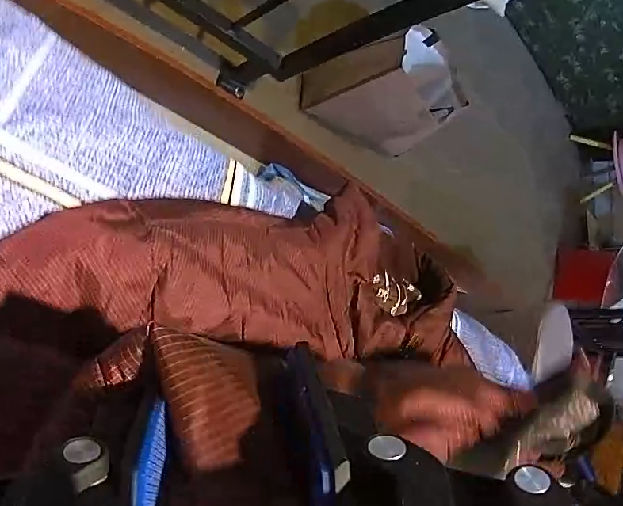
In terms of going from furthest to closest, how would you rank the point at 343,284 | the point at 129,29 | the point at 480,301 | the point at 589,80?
the point at 589,80 > the point at 480,301 > the point at 129,29 > the point at 343,284

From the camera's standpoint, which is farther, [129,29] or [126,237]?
[129,29]

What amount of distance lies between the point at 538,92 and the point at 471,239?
1198 millimetres

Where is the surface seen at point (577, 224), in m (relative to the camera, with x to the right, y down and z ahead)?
(1.570, -0.141, 2.543)

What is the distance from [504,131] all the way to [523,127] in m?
0.245

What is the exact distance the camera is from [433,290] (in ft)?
1.304

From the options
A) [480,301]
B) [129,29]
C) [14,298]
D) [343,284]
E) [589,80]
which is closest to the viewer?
[14,298]

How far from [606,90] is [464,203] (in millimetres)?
1465

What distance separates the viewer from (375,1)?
1.303 metres

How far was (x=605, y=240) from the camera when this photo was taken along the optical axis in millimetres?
2517

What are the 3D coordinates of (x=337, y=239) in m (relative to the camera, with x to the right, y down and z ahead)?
(0.017, -0.009, 0.326)

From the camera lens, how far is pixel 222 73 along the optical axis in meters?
0.888

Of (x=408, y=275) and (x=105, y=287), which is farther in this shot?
(x=408, y=275)

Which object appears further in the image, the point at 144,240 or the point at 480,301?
the point at 480,301

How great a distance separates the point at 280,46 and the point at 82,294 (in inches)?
37.88

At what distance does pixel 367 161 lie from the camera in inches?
48.15

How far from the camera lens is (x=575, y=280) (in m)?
2.163

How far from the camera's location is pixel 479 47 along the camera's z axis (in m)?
1.776

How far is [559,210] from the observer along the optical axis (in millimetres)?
2298

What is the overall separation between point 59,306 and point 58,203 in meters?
0.060

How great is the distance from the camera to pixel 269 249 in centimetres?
28.6

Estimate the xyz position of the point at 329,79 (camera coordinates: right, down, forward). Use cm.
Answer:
(4.7, -38.1, 103.2)

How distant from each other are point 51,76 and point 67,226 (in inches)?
3.73
